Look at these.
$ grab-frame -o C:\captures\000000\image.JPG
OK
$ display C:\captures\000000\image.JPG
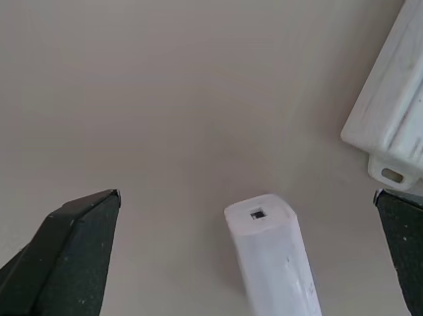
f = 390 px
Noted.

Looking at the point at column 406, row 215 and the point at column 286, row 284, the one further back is the point at column 286, row 284.
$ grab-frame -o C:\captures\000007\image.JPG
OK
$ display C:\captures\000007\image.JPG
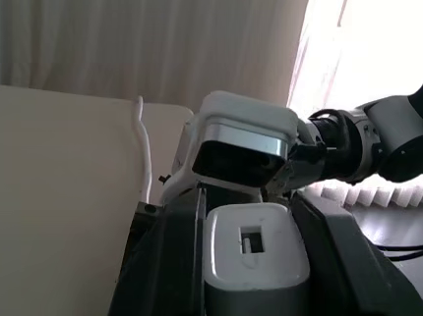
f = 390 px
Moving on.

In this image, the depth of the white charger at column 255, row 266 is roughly 77 millimeters.
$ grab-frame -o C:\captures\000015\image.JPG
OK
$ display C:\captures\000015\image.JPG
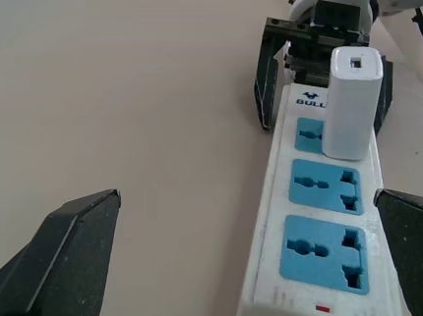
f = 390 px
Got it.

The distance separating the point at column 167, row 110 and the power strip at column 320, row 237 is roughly 169 millimeters.
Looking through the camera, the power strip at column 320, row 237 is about 159 millimeters away.
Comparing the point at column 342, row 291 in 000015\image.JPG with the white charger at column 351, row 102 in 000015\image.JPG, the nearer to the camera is the point at column 342, row 291 in 000015\image.JPG.
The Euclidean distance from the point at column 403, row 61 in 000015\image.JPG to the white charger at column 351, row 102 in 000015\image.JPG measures 246 millimeters.
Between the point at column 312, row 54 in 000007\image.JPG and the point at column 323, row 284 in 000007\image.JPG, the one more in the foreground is the point at column 323, row 284 in 000007\image.JPG.
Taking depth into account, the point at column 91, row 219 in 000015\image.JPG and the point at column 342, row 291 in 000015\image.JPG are 101 millimeters apart.
